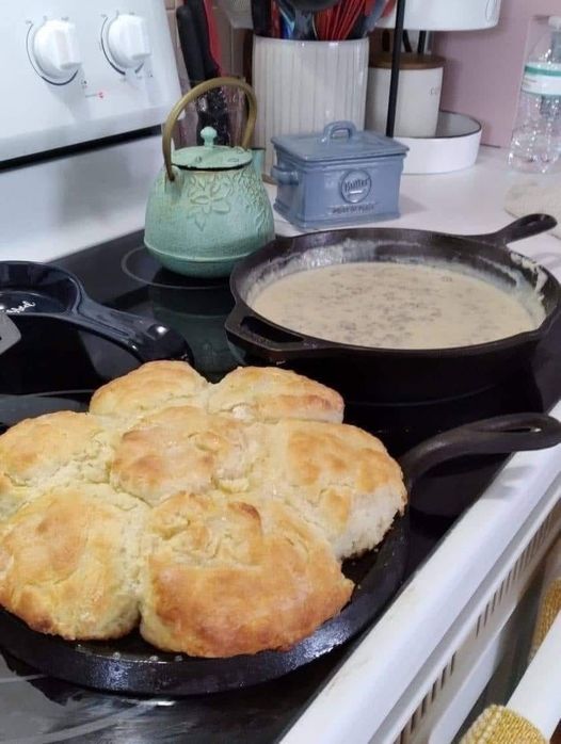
the teal cast iron teapot width estimate: 0.11 m
length (the teapot lid at <211, 155>): 0.07 m
distance the ribbed ceramic canister at <307, 86> to the teapot lid at <211, 155>: 0.33 m
true width of the ceramic butter dish: 0.14 m
the butter dish lid at <338, 144> vs the teal cast iron teapot (larger): the teal cast iron teapot
farther one between the ribbed ceramic canister and the teapot lid at <211, 155>: the ribbed ceramic canister
object width the ribbed ceramic canister: 0.14 m
